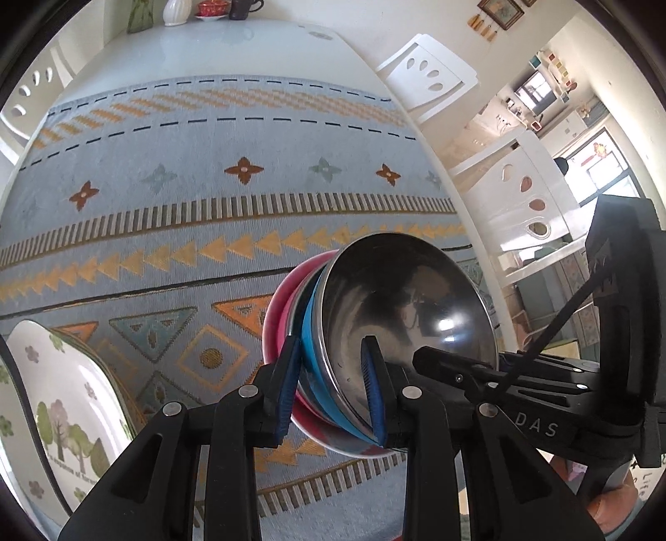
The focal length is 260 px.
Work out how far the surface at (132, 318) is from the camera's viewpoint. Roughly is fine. 17 centimetres
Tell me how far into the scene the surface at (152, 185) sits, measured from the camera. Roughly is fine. 21 centimetres
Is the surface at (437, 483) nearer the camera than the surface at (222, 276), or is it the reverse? the surface at (437, 483)
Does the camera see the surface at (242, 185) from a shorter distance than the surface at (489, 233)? yes
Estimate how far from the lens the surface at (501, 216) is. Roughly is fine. 56 centimetres
